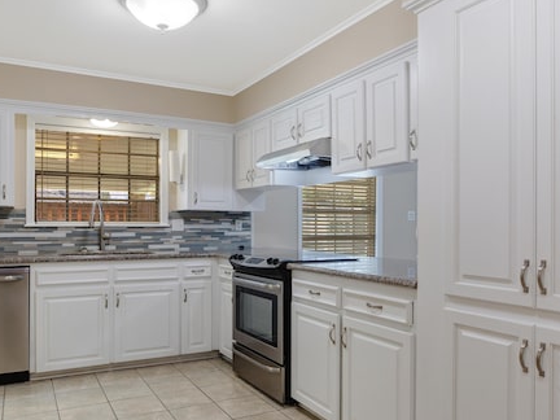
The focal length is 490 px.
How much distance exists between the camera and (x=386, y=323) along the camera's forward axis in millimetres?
2315

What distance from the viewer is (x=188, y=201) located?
4527mm

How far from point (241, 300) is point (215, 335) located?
0.79 m

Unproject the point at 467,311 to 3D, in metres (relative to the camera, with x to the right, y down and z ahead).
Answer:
(0.70, 0.38, 1.83)

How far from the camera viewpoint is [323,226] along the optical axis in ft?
16.2

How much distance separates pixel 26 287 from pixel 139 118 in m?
1.74

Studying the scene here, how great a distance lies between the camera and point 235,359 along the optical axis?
147 inches

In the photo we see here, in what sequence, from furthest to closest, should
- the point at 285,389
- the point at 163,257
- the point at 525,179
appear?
the point at 163,257
the point at 285,389
the point at 525,179

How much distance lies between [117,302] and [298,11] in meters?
2.57

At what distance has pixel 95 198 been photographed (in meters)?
4.48

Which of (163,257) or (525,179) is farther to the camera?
(163,257)

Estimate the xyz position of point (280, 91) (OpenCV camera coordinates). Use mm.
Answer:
(4, -958, 4025)

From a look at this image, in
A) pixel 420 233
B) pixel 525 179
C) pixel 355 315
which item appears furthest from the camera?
pixel 355 315

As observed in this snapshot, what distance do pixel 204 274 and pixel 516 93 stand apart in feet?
10.3

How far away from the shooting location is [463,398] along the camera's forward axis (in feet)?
5.99

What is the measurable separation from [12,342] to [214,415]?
1680 millimetres

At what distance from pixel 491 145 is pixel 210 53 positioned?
8.59ft

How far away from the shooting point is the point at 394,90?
2798mm

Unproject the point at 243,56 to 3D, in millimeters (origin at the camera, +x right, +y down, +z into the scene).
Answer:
(-289, -1195, 3880)

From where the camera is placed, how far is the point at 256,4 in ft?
9.83

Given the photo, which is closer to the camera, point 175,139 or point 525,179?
point 525,179

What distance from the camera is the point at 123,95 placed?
4.35 m

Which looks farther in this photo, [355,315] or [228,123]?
[228,123]
